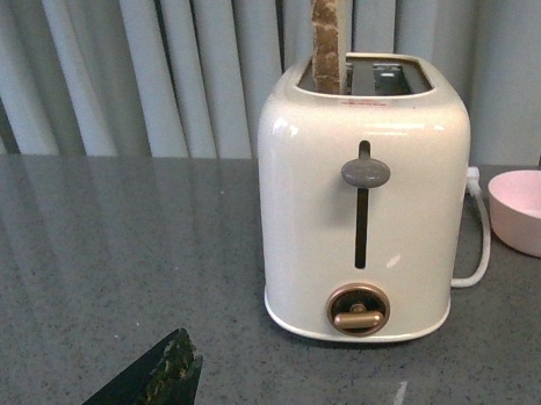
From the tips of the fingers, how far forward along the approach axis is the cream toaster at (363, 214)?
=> 150 mm
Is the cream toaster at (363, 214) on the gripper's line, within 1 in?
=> no
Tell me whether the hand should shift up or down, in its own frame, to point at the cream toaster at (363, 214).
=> down
